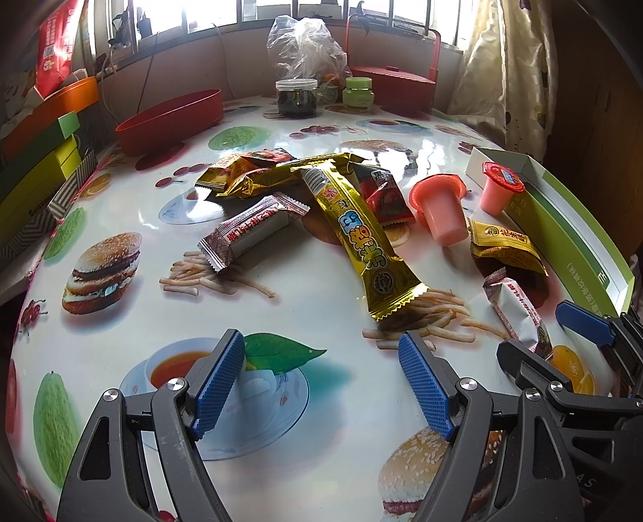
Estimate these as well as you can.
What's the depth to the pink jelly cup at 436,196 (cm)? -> 15.4 centimeters
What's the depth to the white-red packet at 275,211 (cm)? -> 15.9 centimeters
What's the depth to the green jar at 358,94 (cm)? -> 36.1 centimeters
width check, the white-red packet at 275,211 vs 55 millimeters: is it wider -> no
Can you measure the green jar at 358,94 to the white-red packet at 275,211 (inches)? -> 14.1 inches
